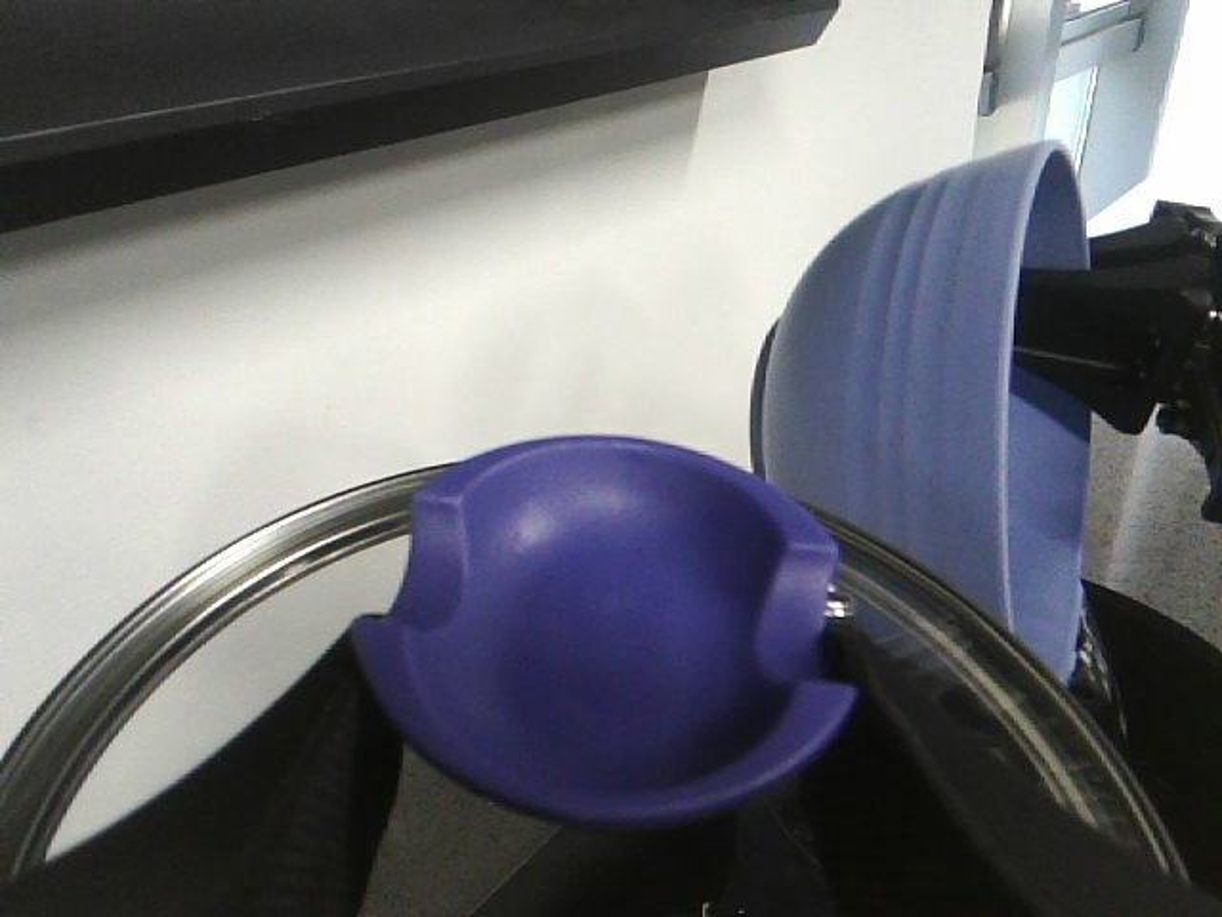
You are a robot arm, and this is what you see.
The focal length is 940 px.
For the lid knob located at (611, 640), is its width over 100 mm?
no

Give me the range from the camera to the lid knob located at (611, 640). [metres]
Close to 0.116 m.

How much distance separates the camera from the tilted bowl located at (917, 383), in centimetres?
Maybe 21.5 cm.

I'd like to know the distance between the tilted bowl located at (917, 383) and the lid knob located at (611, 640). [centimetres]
Somewhere around 12.6 cm.

